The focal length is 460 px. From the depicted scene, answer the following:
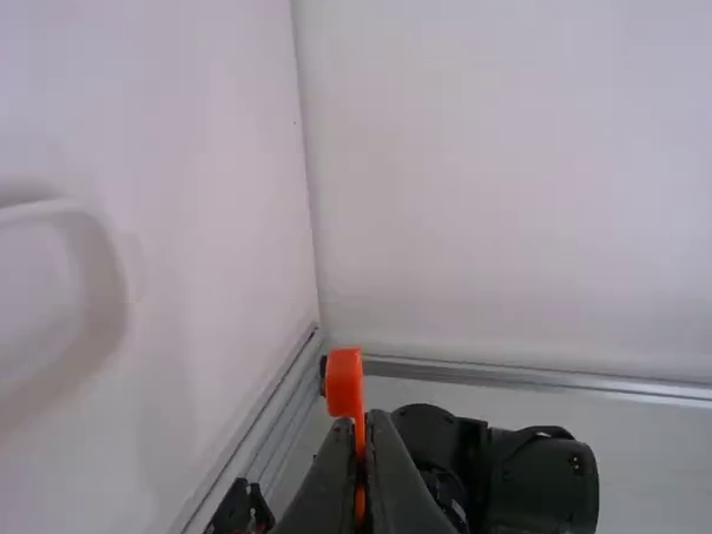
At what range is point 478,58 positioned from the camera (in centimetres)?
77.3

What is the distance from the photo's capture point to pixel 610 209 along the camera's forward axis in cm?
80.9

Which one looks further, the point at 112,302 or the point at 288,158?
the point at 288,158

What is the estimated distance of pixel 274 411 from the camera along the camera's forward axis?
721 millimetres

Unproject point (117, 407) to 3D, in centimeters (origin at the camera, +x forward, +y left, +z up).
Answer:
(43.8, 22.9, -13.5)

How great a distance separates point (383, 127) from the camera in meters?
0.853

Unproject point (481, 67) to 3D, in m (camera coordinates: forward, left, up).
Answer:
(0.777, -0.213, 0.338)

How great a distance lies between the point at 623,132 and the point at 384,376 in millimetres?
650

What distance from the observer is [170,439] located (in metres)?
0.518

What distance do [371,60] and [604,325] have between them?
0.666 m

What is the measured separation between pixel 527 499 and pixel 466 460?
41 mm

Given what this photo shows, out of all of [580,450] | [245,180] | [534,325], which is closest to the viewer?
[580,450]

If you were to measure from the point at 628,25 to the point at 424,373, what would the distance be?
71.1 cm

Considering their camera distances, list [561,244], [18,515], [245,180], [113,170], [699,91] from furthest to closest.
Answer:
[561,244] > [699,91] > [245,180] > [113,170] > [18,515]

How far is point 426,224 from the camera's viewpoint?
90.0 cm

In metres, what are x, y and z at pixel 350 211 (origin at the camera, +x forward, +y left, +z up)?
(0.928, 0.010, 0.111)

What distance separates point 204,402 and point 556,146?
69.4cm

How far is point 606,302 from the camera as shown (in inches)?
34.24

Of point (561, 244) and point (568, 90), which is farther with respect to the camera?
point (561, 244)

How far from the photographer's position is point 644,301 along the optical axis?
851 millimetres

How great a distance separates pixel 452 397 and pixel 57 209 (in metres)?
0.858

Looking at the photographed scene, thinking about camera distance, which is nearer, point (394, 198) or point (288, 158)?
point (288, 158)

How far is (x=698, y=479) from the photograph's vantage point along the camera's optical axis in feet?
3.029
